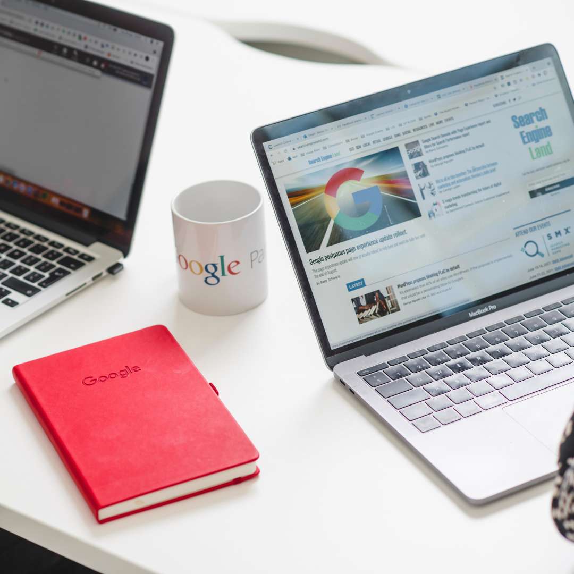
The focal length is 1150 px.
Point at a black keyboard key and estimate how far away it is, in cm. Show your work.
Position in the image: (394, 388)
Edges: (377, 392), (409, 385)
Apparent span = √((409 - 377)² + (392 - 385)²) = 33 px
Physical span ≈ 2.7 cm
Depth = focal length × physical span / apparent span = 1150 × 2.7 / 33 = 94.1 cm
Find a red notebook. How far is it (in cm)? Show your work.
Position in the image: (136, 422)
Edges: (18, 365), (252, 477)
Apparent span = √((252 - 18)² + (477 - 365)²) = 259 px
Physical span ≈ 20.3 cm
Depth = focal length × physical span / apparent span = 1150 × 20.3 / 259 = 90.1 cm
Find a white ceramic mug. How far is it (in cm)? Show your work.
Position in the image: (220, 247)
Edges: (215, 182), (224, 314)
Apparent span = √((224 - 215)² + (314 - 182)²) = 132 px
Physical span ≈ 11.9 cm
Depth = focal length × physical span / apparent span = 1150 × 11.9 / 132 = 103.7 cm
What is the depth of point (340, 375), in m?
0.950
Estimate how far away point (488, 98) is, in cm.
100.8
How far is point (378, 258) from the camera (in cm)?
97.4
